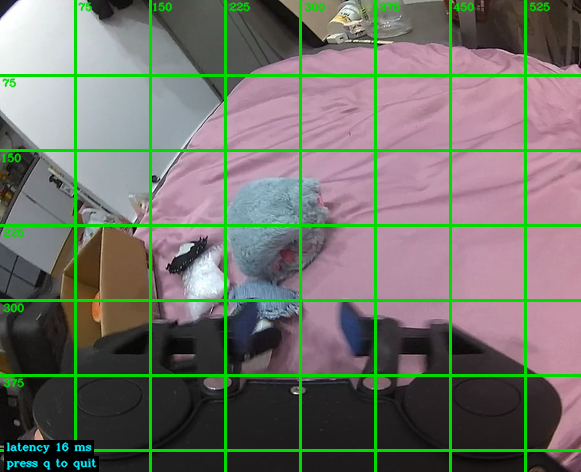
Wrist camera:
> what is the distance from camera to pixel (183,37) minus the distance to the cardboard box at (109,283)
Just about 31.7 inches.
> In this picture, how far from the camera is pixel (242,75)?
It's about 48.6 inches away.
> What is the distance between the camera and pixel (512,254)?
6.5 inches from the camera.
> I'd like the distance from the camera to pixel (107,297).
Somewhere near 9.7 inches.
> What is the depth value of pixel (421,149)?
The depth is 9.9 inches.
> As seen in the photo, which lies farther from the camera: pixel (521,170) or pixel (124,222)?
Farther: pixel (124,222)
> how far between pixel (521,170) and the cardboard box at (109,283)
I'd say 17.9 inches.
